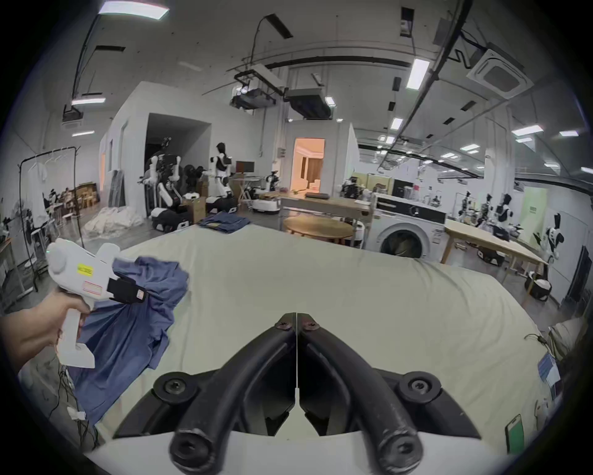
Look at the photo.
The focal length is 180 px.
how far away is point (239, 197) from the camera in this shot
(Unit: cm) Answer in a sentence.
I'd estimate 443 cm.
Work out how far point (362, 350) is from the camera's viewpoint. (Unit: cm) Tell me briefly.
32 cm from the camera.
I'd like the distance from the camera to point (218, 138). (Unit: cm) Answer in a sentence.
It's 416 cm away.
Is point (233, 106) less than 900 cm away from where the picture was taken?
yes
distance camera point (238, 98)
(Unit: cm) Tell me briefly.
Approximately 416 cm.
